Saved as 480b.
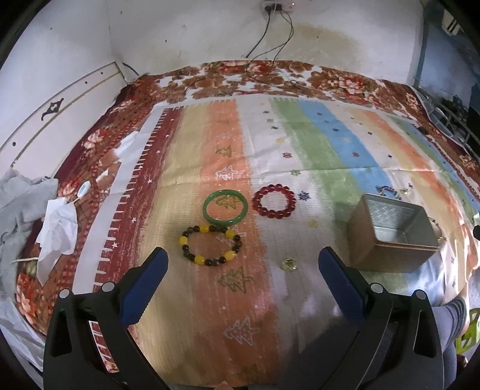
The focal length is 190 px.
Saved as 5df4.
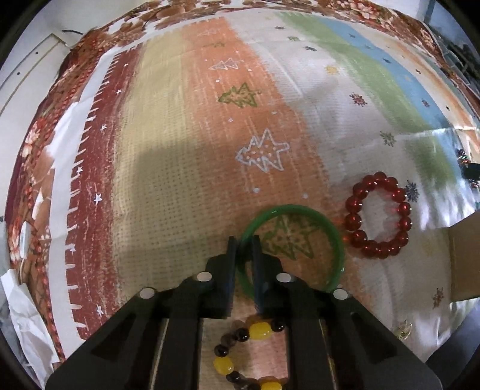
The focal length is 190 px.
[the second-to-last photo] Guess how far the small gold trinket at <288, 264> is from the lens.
23.3 cm
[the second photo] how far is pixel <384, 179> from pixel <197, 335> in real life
16.5 cm
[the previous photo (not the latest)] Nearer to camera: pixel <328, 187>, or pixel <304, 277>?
pixel <304, 277>
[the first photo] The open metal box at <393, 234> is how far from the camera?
25.1 cm
